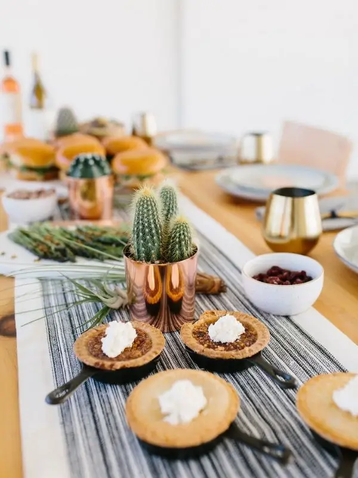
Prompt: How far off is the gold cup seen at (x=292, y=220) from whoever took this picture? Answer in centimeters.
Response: 128.9 cm.

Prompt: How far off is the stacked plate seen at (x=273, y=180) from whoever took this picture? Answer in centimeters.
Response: 172.0 cm.

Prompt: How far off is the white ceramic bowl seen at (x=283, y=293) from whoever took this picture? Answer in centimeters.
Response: 112.3 cm.

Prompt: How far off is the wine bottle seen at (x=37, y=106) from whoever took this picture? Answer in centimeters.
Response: 218.5 cm.

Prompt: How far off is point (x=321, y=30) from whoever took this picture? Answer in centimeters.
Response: 292.0 cm.

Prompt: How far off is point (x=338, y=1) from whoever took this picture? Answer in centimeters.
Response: 280.4 cm.

